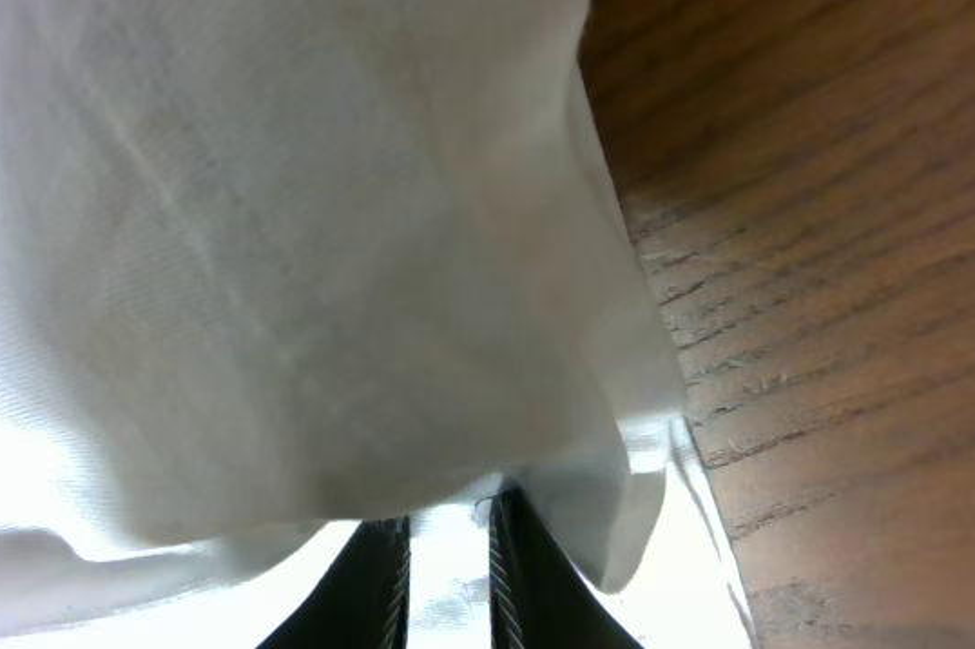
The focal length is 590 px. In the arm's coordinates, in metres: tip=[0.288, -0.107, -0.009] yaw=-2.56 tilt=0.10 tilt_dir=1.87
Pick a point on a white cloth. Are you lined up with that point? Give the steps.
White cloth: pixel (265, 307)
Spot straight below the gripper: (447, 522)
Error right in the picture ≈ -0.023 m
Error up in the picture ≈ 0.041 m
Picture right, in the arm's axes = (cos(yaw), sin(yaw)) = (cos(-2.56), sin(-2.56)) = (-0.836, -0.549)
Picture up, in the arm's axes = (-sin(yaw), cos(yaw)) = (0.549, -0.836)
Move = error right × picture right + error up × picture up = -0.023 × (-0.836, -0.549) + 0.041 × (0.549, -0.836) = (0.042, -0.022) m
Goal = tip + move = (0.288, -0.107) + (0.042, -0.022) = (0.330, -0.129) m
Distance to move = √(0.042² + (-0.022)²) = 0.047 m
Lined up (within 0.02 m)? 0.047 ≥ 0.02, so no
